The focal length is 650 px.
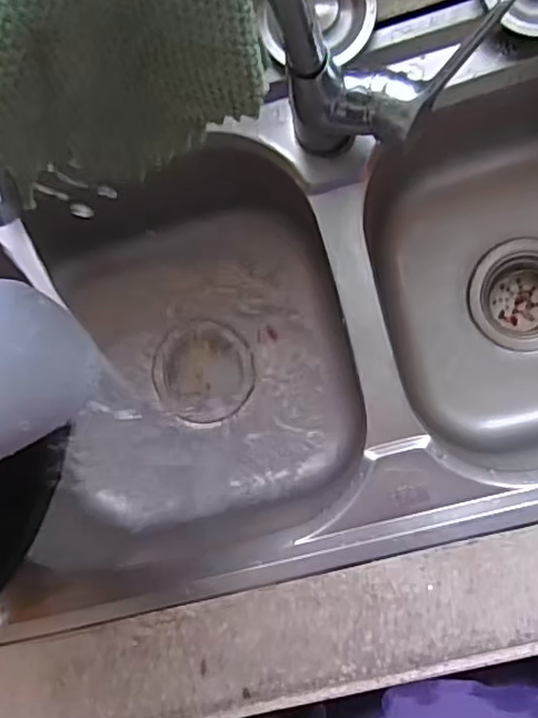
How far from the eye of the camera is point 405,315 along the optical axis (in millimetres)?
632

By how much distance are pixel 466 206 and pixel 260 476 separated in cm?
33.6

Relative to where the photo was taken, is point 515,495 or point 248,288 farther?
point 248,288

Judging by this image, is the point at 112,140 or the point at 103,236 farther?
the point at 103,236

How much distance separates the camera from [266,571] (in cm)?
49.2

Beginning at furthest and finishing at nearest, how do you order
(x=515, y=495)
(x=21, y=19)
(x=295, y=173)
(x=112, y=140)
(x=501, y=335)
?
1. (x=501, y=335)
2. (x=295, y=173)
3. (x=515, y=495)
4. (x=112, y=140)
5. (x=21, y=19)

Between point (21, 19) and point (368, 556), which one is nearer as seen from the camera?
point (21, 19)

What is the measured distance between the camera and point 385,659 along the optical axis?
46.6 cm

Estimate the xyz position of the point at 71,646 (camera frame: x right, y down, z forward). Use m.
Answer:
(-0.154, 0.226, 0.508)

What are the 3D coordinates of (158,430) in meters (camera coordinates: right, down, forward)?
(-0.115, 0.077, 0.693)

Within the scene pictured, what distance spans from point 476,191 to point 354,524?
0.339m

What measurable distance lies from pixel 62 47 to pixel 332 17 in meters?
0.302

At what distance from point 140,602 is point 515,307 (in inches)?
18.66

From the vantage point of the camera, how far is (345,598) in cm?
47.3

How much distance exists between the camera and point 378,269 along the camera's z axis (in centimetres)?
62.0

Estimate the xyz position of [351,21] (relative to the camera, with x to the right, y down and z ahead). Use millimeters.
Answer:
(60, -237, 478)

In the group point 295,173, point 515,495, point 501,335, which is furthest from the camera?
point 501,335

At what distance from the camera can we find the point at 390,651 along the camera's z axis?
0.465 meters

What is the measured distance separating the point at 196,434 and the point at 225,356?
0.288 ft

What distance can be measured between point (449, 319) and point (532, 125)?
18.9cm

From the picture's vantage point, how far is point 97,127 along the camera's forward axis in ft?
0.907

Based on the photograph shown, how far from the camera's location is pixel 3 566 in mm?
447

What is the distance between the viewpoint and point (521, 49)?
48.4cm
